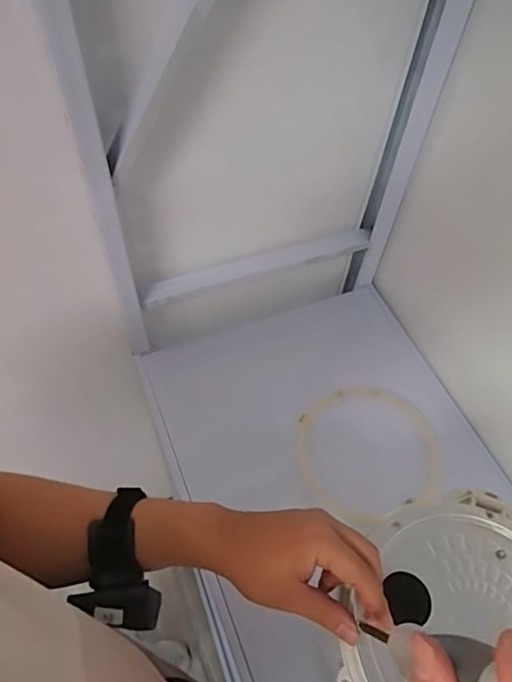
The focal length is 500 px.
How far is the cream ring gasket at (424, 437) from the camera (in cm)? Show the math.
Endpoints: (296, 455), (440, 456)
Real size ≈ 21.2 cm
Apparent size = √((440 − 296)² + (456 − 455)²) = 144 px
Distance from the camera = focal length × real size / apparent size = 500 × 21.2 / 144 = 73.6 cm
